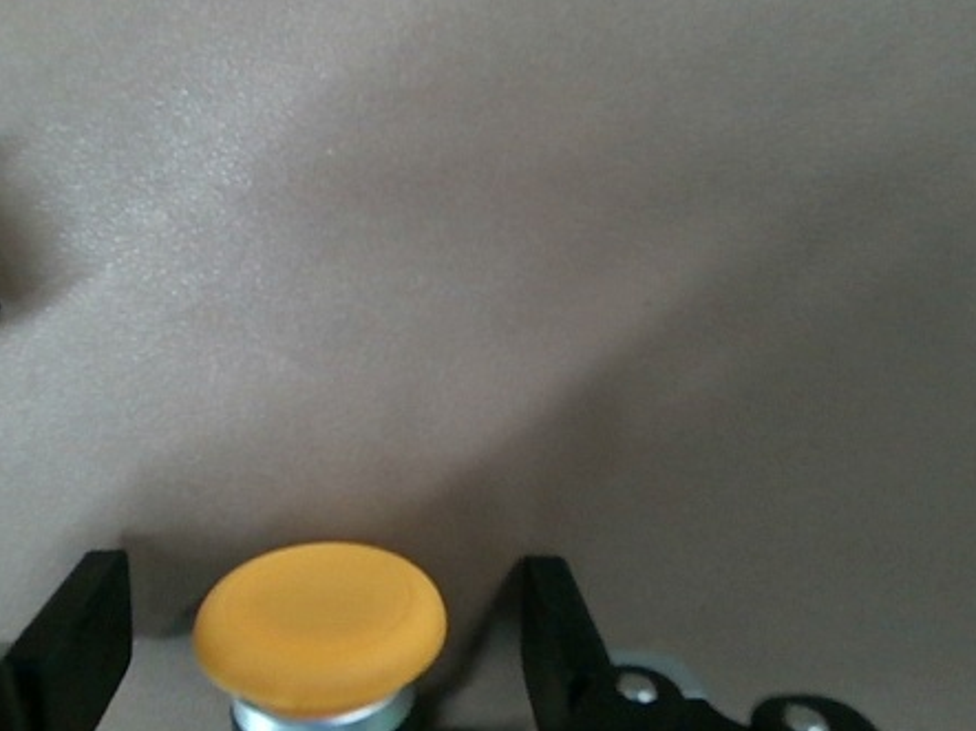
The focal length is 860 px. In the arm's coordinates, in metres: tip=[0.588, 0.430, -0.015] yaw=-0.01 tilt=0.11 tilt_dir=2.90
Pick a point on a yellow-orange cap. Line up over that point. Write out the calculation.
Yellow-orange cap: at (312, 630)
Going straight down, the gripper lands at: (333, 590)
Error right in the picture: about 0.003 m
Error up in the picture: about 0.010 m, ignoring height (the point only appears below the landing spot because of the viewpoint)
Picture right, in the arm's axes = (cos(yaw), sin(yaw)) = (cos(-0.01), sin(-0.01)) = (1.000, -0.010)
Picture up, in the arm's axes = (-sin(yaw), cos(yaw)) = (0.010, 1.000)
Move = error right * picture right + error up * picture up = 0.003 * (1.000, -0.010) + 0.010 * (0.010, 1.000) = (0.003, 0.010) m
Target = tip + move = (0.588, 0.430) + (0.003, 0.010) = (0.591, 0.440) m
Distance to move = sqrt(0.003^2 + 0.010^2) = 0.010 m
Lined up before moving (within 0.02 m)? 0.010 < 0.02, so yes
